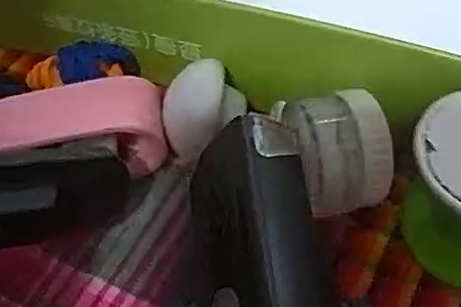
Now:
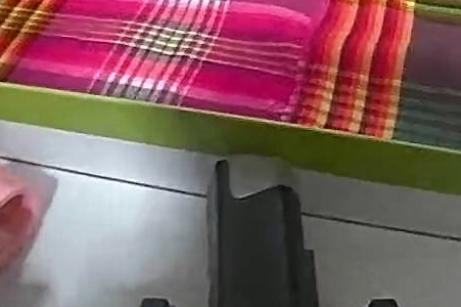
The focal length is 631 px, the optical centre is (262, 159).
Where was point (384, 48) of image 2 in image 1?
out of view
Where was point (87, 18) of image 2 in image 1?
out of view
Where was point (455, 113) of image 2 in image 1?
out of view
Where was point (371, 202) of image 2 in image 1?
out of view
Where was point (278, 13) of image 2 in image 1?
out of view
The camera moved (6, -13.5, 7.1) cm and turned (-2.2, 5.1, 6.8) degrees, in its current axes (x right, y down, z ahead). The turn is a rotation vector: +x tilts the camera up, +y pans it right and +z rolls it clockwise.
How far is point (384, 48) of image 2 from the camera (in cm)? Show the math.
In image 1: out of view, so can't triangulate
Depth by eye ≈ 20.2 cm
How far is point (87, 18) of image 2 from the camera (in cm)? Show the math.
In image 1: out of view, so can't triangulate
Depth by eye ≈ 22.0 cm
